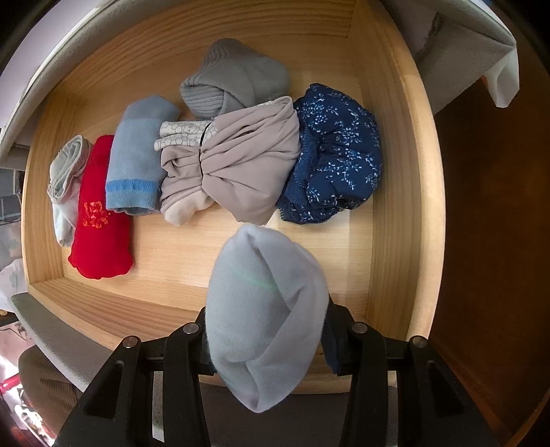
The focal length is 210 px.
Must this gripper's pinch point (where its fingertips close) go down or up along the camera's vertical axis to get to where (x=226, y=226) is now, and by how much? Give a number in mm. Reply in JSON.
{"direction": "up", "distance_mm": 41}

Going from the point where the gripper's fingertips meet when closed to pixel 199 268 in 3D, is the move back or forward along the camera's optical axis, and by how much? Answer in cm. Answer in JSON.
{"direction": "forward", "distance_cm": 4.5}

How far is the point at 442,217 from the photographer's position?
0.07 m

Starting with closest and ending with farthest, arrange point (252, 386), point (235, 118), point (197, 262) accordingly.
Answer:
point (252, 386)
point (235, 118)
point (197, 262)

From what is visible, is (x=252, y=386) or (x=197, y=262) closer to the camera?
(x=252, y=386)

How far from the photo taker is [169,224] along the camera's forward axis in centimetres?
17.8

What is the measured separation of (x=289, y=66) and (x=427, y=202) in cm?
17.6

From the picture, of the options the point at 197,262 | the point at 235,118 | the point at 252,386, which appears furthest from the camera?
the point at 197,262

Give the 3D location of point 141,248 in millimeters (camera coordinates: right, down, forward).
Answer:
(-132, 16, 183)

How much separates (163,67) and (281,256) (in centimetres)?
26.6

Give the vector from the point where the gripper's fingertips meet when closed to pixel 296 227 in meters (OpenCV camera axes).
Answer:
(0.017, -0.040, 0.036)

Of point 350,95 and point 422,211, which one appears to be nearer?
point 422,211

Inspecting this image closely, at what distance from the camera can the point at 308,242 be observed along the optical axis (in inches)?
6.40

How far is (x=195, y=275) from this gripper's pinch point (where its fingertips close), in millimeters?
83

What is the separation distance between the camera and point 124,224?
0.17 meters

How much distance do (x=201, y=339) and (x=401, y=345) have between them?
8.2 cm

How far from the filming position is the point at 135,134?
0.13 metres

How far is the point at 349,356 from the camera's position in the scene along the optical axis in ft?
0.21

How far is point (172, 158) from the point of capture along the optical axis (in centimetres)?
13.6

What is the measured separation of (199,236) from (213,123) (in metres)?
0.09

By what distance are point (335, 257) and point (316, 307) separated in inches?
3.61

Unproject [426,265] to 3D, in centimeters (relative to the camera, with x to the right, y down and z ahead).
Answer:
(7.1, 1.5, 7.7)

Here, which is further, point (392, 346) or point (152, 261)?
point (152, 261)

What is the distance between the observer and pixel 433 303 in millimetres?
76

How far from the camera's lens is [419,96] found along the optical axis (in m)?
0.07

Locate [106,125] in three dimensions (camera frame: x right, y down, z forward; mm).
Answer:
(-221, -142, 187)

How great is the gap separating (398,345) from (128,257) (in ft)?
0.77
